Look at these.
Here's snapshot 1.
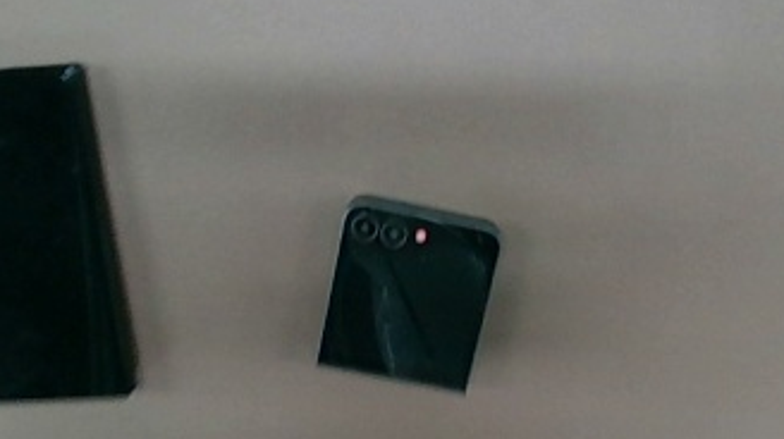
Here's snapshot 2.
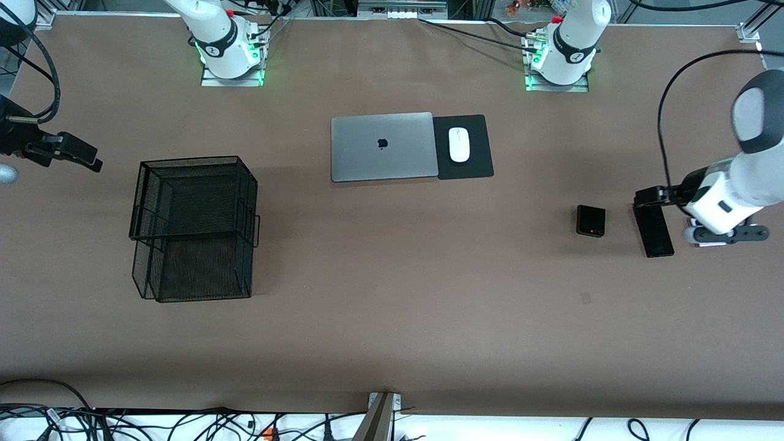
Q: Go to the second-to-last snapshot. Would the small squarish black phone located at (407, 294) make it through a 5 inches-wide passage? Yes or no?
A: yes
